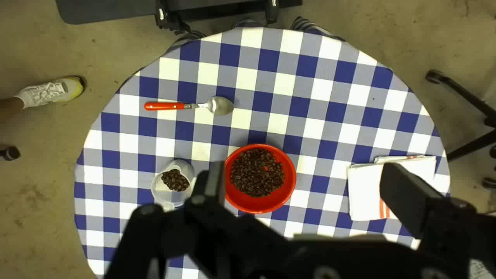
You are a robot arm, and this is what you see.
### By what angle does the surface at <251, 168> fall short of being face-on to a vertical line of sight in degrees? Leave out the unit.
10

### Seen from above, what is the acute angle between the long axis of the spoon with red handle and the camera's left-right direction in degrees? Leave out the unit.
2

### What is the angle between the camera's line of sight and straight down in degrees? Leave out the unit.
16

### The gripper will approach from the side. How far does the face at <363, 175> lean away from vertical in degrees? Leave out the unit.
83

